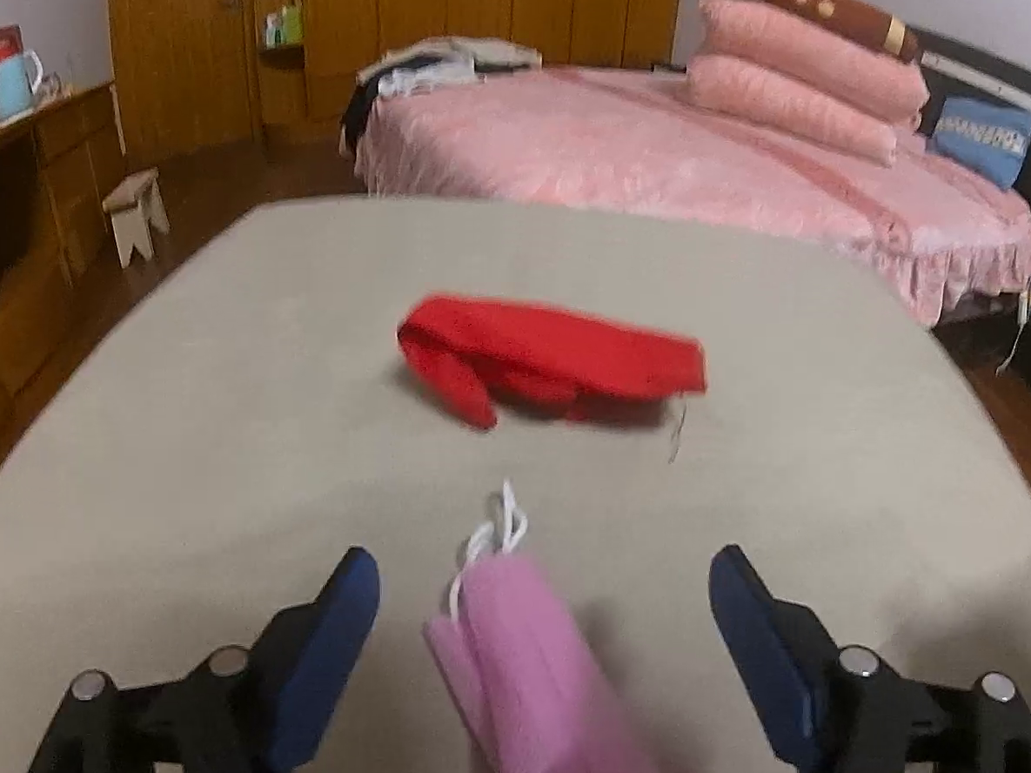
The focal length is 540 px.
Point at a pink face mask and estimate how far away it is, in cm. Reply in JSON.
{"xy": [552, 704], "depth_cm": 12.2}
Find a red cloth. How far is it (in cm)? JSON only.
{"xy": [544, 364], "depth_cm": 20.6}
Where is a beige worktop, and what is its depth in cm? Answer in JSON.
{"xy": [848, 407], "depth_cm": 25.4}
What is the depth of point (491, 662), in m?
0.13
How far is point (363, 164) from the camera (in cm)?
146.5
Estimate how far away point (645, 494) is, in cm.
20.4
